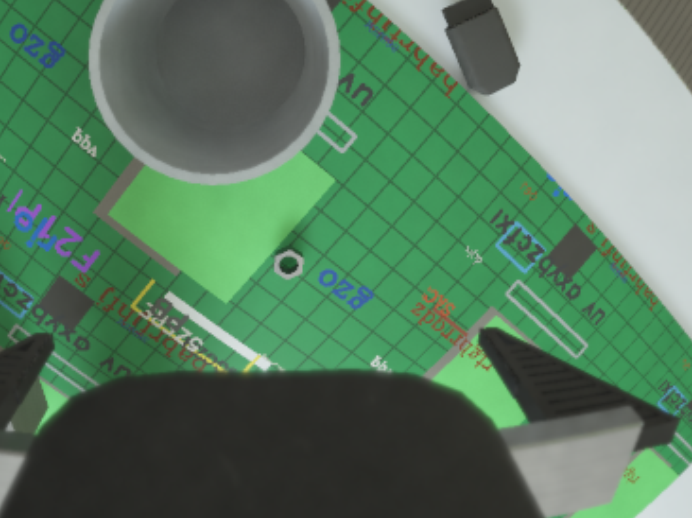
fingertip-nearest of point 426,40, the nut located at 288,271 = The nut located at 288,271.
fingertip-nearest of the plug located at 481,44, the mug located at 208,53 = The mug.
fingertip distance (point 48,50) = 176 mm.
